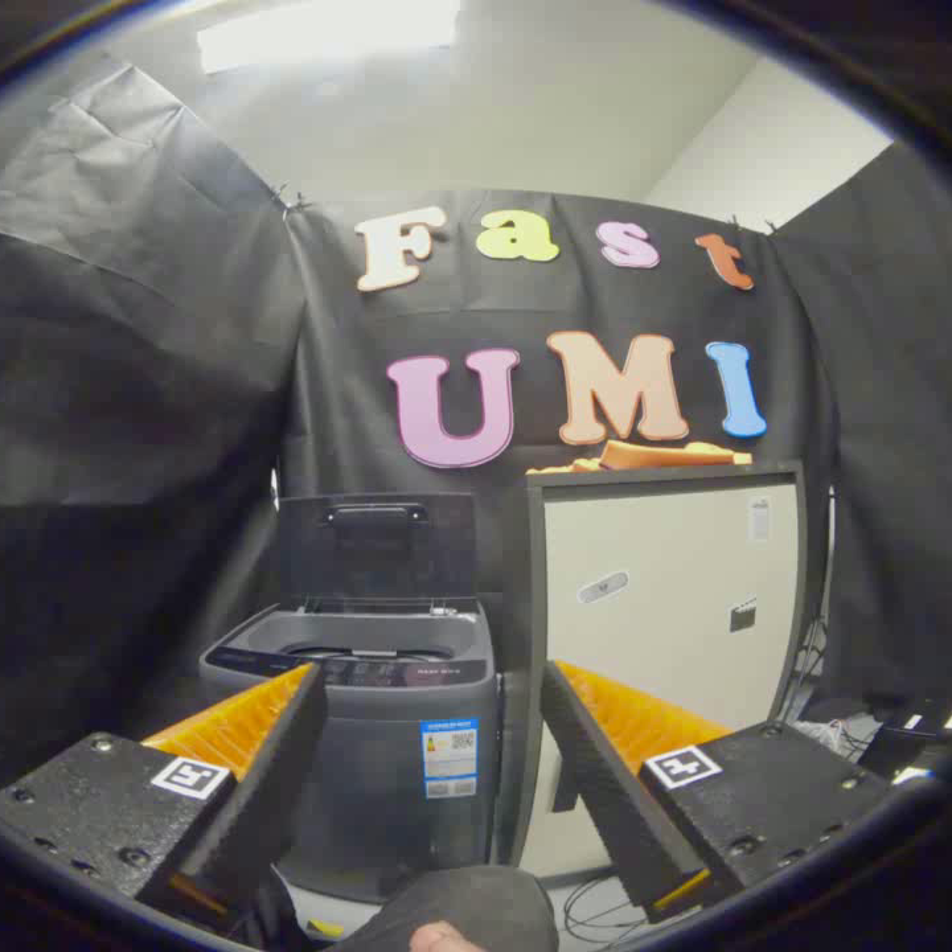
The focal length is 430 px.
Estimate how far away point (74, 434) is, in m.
0.39
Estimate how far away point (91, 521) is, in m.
0.42
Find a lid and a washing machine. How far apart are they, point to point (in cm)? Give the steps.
Lid: pixel (378, 546), depth ≈ 72.2 cm
Washing machine: pixel (378, 616), depth ≈ 69.1 cm
Difference across the image ≈ 13.2 cm
Depth difference = 72.2 - 69.1 = 3.1 cm
Distance = √(difference across the image² + depth difference²) = √(13.2² + 3.1²) = 13.6 cm
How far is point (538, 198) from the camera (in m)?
0.97
